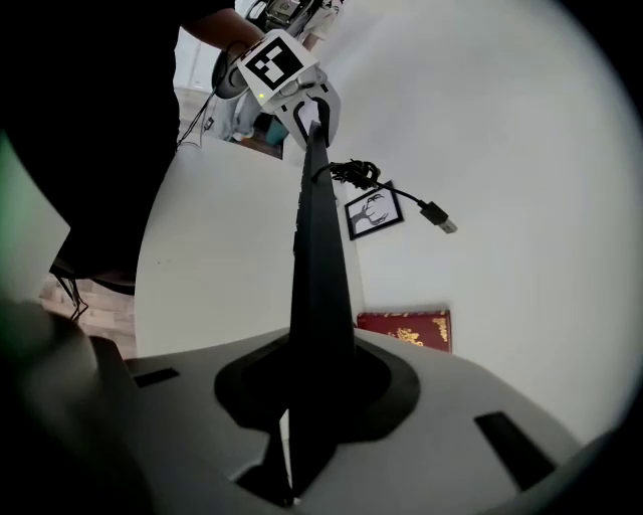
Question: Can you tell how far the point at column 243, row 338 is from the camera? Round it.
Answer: I'd estimate 10 in.

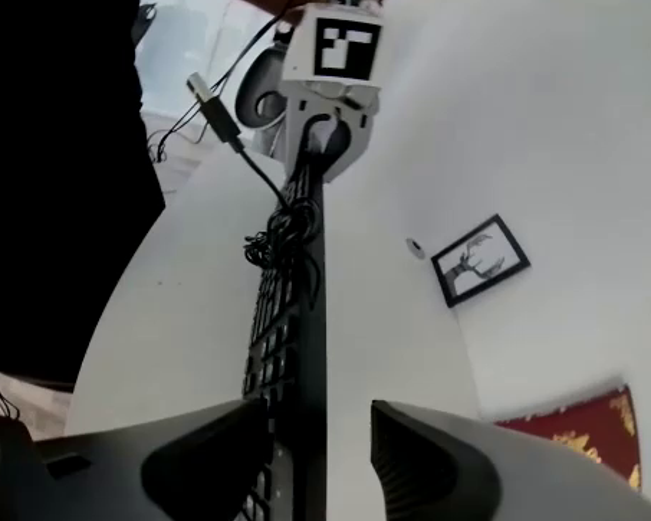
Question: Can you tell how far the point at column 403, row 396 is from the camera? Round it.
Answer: I'd estimate 10 in.

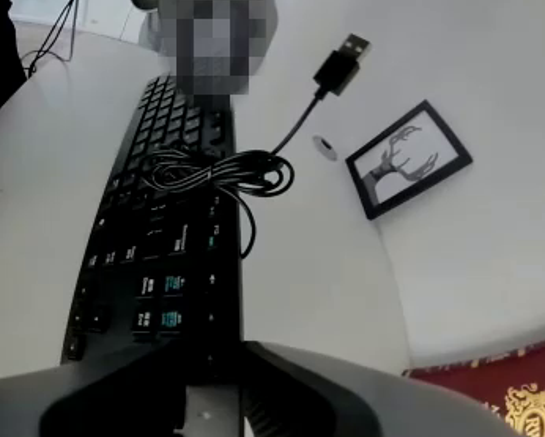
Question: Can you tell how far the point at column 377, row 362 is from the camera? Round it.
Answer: I'd estimate 11 in.

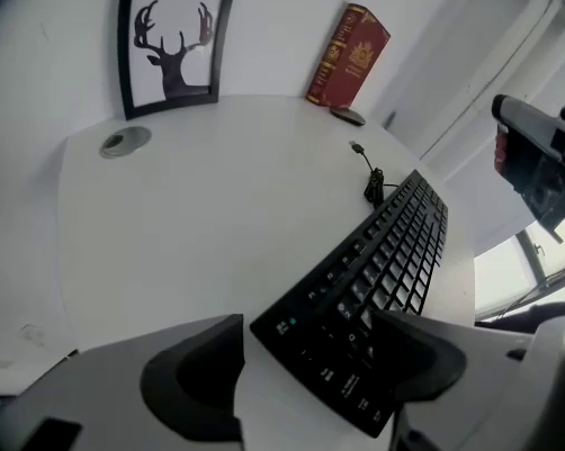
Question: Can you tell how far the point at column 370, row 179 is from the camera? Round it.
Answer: I'd estimate 9 in.

